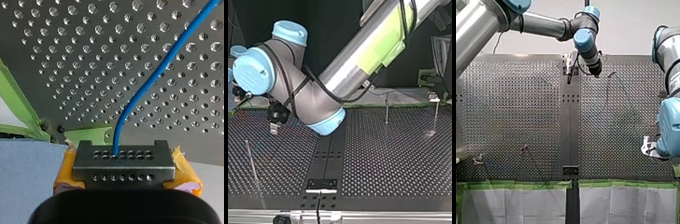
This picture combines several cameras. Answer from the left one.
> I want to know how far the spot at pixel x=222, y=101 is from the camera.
27.4 centimeters.
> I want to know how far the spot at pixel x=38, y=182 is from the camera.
54.4 centimeters.
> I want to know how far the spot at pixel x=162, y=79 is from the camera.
27.9 centimeters.
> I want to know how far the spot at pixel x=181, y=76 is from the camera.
27.1 centimeters.
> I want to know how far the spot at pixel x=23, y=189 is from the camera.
57.2 centimeters.
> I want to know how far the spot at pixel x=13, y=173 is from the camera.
54.1 centimeters.
